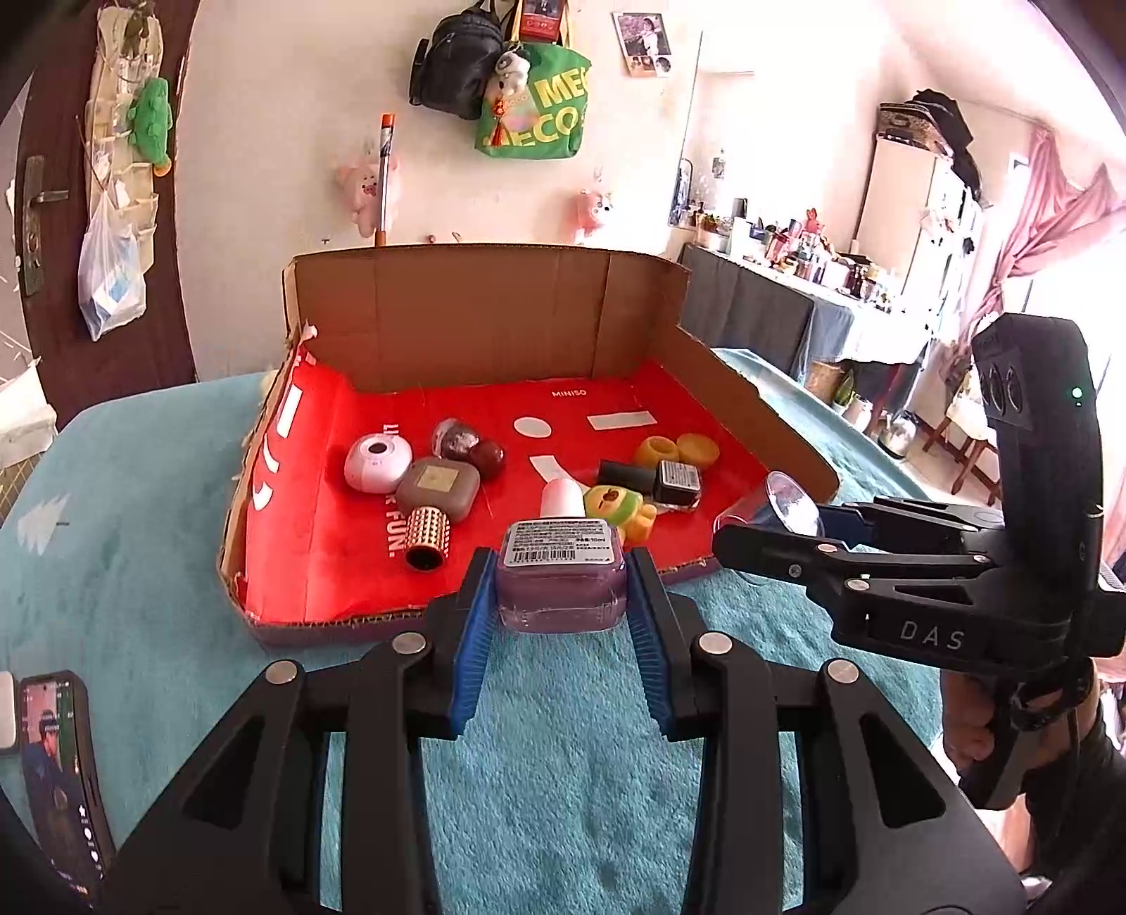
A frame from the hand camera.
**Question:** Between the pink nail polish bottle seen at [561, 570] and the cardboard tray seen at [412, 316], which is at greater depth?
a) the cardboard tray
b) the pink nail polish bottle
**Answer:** a) the cardboard tray

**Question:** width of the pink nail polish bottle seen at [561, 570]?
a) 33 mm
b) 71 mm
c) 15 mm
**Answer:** a) 33 mm

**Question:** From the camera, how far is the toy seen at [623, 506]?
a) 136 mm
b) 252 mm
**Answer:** b) 252 mm

